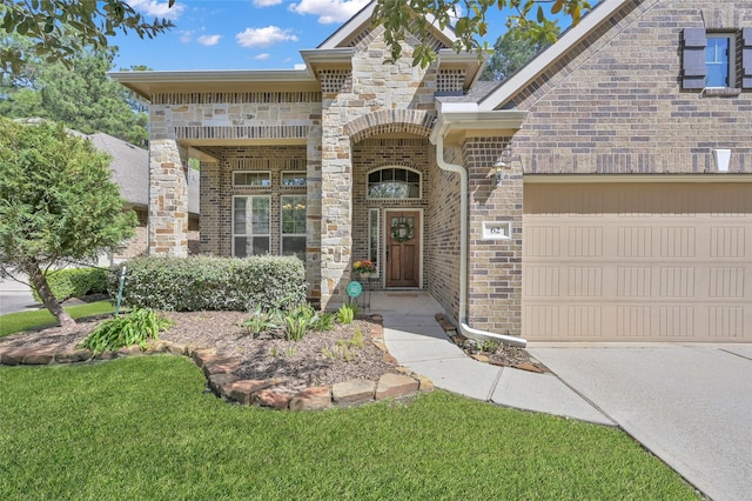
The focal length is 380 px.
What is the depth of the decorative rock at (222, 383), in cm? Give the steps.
Opposite edges: (207, 379), (239, 379)
True size: about 31.0 cm
Size in pixels = 239 - 207 = 32 px
Distance from the camera = focal length * true size / size in pixels = 380 * 31.0 / 32 = 368.1 cm
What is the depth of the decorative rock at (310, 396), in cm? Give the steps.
Opposite edges: (289, 400), (331, 398)
True size: about 36.6 cm
Size in pixels = sqrt((331 - 289)^2 + (400 - 398)^2) = 42 px
Distance from the camera = focal length * true size / size in pixels = 380 * 36.6 / 42 = 331.1 cm
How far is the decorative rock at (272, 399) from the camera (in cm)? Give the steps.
Opposite edges: (254, 395), (290, 401)
True size: about 31.4 cm
Size in pixels = sqrt((290 - 254)^2 + (401 - 395)^2) = 36 px
Distance from the camera = focal length * true size / size in pixels = 380 * 31.4 / 36 = 331.4 cm
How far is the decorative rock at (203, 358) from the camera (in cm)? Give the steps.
Opposite edges: (195, 362), (213, 348)
True size: about 27.7 cm
Size in pixels = sqrt((213 - 195)^2 + (362 - 348)^2) = 23 px
Distance from the camera = focal length * true size / size in pixels = 380 * 27.7 / 23 = 457.7 cm
